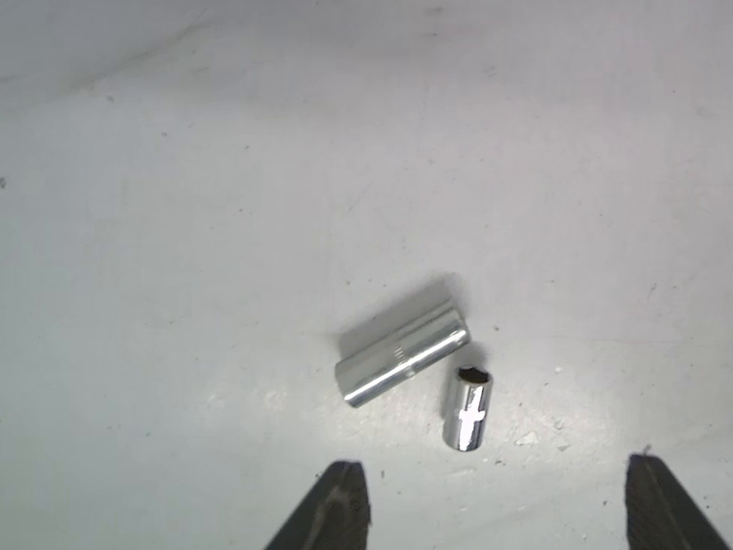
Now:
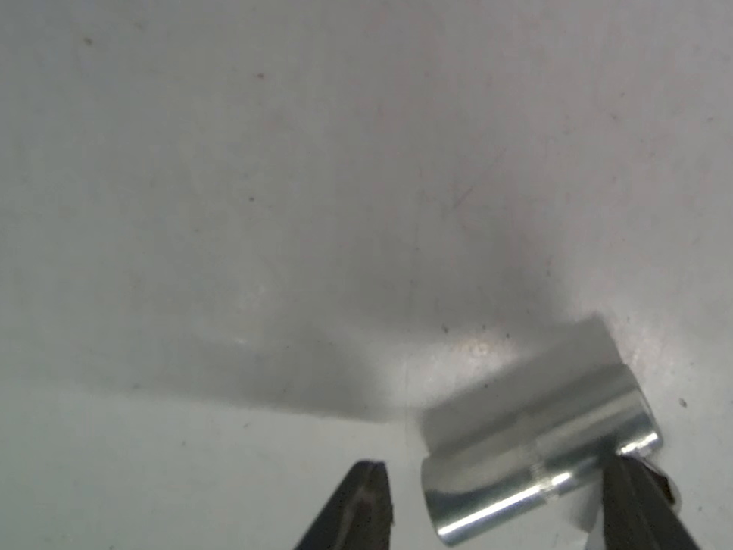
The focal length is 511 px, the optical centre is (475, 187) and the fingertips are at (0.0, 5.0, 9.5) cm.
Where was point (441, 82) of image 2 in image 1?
[338, 146]
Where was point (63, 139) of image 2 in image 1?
[148, 182]
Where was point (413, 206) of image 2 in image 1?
[326, 211]
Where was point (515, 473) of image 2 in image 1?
[389, 363]
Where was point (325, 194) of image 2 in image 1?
[279, 206]
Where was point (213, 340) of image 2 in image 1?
[218, 291]
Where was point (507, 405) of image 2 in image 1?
[386, 328]
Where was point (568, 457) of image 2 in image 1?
[418, 350]
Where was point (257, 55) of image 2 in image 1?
[246, 137]
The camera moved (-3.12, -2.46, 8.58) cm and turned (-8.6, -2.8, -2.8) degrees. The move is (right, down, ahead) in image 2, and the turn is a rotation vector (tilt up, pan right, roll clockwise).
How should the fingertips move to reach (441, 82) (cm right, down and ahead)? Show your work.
Same point in image 1: (338, 146)
Lens distortion: small
Corrected for the turn = (338, 146) rotated by (8.6, 2.8, 2.8) degrees = (366, 62)
Shift in x = 366 − 441 = -75 px
Pixels from centre = 366 − 475 = -109 px
Depth = (focal length × move right − pixels from centre × move ahead) ÷ shift = (511 × (-3.12) − (-109) × 8.58) ÷ (-75) = (-1594.32 − (-935.22)) ÷ (-75) = -659.1 ÷ (-75) = 8.8 cm
Right of the camera = (x − centre x) × depth ÷ focal length = (441 − 475) × 8.8 ÷ 511 = -0.6 cm
Down from the camera = (y − centre y) × depth ÷ focal length = (82 − 187) × 8.8 ÷ 511 = -1.8 cm
Offset = (right, down, depth) − fingertips = (-0.6, -1.8, 8.8) − (0.0, 5.0, 9.5) = (-0.6, -6.8, -0.7) cm
Between the fingers? no
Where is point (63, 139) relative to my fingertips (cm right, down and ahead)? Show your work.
Same point in image 1: (148, 182)
Lens distortion: small
Corrected for the turn = (148, 182) rotated by (8.6, 2.8, 2.8) degrees = (180, 91)
Shift in x = 180 − 63 = 117 px
Pixels from centre = 180 − 475 = -295 px
Depth = (focal length × move right − pixels from centre × move ahead) ÷ shift = (511 × (-3.12) − (-295) × 8.58) ÷ 117 = (-1594.32 − (-2531.1)) ÷ 117 = 936.78 ÷ 117 = 8.0 cm
Right of the camera = (x − centre x) × depth ÷ focal length = (63 − 475) × 8.0 ÷ 511 = -6.5 cm
Down from the camera = (y − centre y) × depth ÷ focal length = (139 − 187) × 8.0 ÷ 511 = -0.8 cm
Offset = (right, down, depth) − fingertips = (-6.5, -0.8, 8.0) − (0.0, 5.0, 9.5) = (-6.5, -5.8, -1.5) cm
Between the fingers? no
